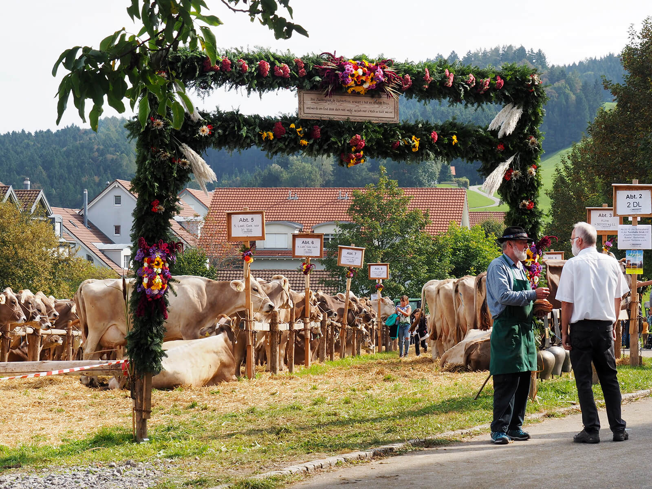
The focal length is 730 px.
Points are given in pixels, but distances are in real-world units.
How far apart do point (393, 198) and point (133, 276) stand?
39.9 metres

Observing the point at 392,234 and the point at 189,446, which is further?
the point at 392,234

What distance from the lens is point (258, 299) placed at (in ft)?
48.2

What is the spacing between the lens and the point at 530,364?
6.99m

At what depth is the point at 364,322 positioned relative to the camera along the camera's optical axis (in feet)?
80.9

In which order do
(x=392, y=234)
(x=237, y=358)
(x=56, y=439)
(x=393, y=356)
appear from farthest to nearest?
1. (x=392, y=234)
2. (x=393, y=356)
3. (x=237, y=358)
4. (x=56, y=439)

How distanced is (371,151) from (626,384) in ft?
17.0

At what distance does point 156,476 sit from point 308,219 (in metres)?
51.0

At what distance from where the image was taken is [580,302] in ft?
22.3

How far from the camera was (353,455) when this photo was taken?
623 centimetres

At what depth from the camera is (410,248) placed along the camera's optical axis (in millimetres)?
43281

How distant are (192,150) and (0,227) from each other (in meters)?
31.4

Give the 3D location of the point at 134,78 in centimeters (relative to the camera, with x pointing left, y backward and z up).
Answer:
(108, -407, 93)

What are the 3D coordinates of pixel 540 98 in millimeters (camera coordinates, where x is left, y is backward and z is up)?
(-2844, -9633, 1935)

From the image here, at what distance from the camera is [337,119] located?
8.75 meters

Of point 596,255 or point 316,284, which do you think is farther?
point 316,284

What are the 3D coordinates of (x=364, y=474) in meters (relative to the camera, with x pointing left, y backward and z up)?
(-0.30, -5.73, -1.82)

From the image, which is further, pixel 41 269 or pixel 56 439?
pixel 41 269

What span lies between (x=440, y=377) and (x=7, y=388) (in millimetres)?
7385

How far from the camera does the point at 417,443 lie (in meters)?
6.80

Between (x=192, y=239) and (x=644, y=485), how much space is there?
195 ft

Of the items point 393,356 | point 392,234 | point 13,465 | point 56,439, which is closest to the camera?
point 13,465

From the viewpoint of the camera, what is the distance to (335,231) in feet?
149
